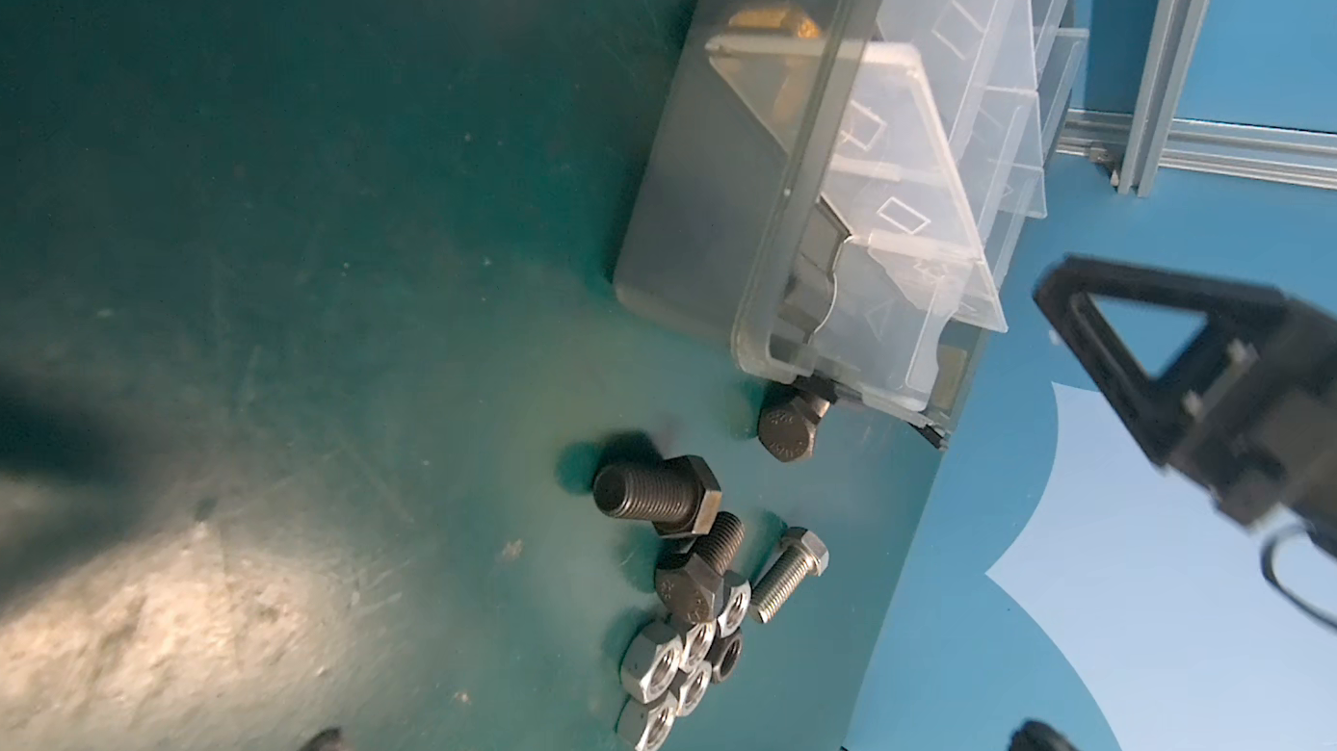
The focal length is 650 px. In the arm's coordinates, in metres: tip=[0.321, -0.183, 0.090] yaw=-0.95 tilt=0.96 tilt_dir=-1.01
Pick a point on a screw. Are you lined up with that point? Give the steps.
Screw: at (800, 560)
Where the gripper would land if it went straight down: (386, 503)
Error right in the picture: about 0.181 m
Error up in the picture: about -0.160 m
Picture right, in the arm's axes = (cos(yaw), sin(yaw)) = (cos(-0.95), sin(-0.95)) = (0.582, -0.813)
Picture up, in the arm's axes = (-sin(yaw), cos(yaw)) = (0.813, 0.582)
Move = error right * picture right + error up * picture up = 0.181 * (0.582, -0.813) + (-0.160) * (0.813, 0.582) = (-0.025, -0.240) m
New position = tip + move = (0.321, -0.183) + (-0.025, -0.240) = (0.296, -0.423) m
Length of the move = sqrt((-0.025)^2 + (-0.240)^2) = 0.241 m
Lined up (within 0.02 m)? 0.241 >= 0.02, so no
